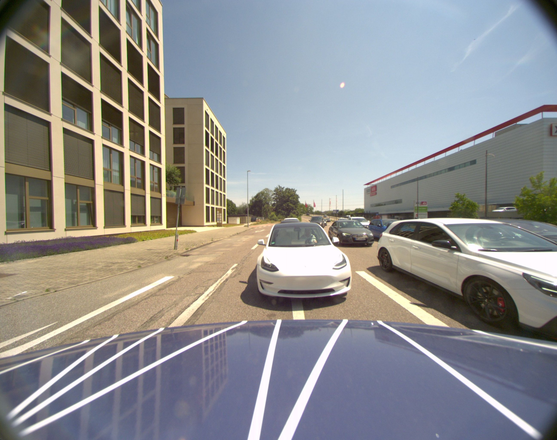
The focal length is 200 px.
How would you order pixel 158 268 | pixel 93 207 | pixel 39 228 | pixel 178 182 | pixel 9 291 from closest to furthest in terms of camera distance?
pixel 9 291 → pixel 158 268 → pixel 39 228 → pixel 93 207 → pixel 178 182

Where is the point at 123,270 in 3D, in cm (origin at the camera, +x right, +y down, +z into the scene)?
(-576, 178, 723)

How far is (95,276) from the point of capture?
21.0ft

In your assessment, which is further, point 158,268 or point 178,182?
point 178,182

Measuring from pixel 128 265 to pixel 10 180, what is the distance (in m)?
9.59

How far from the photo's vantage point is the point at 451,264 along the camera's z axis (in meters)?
3.21

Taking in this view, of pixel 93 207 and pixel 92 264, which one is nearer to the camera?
pixel 92 264

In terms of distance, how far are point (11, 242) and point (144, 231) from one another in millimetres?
9597

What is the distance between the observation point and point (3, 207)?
32.1ft

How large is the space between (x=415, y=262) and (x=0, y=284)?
34.8 feet

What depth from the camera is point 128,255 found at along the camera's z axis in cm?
960

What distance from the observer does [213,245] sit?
14.0m

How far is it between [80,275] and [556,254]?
11466mm

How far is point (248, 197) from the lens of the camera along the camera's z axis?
35087 mm

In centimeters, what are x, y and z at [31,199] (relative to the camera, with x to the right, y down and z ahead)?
(-1399, -125, 1103)

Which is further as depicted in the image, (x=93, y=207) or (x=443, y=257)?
(x=93, y=207)

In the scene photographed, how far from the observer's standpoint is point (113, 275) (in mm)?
6628

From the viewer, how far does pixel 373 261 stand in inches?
282

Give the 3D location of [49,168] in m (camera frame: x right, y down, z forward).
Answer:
(-13.97, -3.28, 11.85)

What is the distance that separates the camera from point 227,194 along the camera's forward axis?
162 ft

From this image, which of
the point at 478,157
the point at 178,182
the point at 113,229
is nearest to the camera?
the point at 113,229

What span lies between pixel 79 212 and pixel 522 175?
303 ft

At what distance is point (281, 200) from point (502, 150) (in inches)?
2793
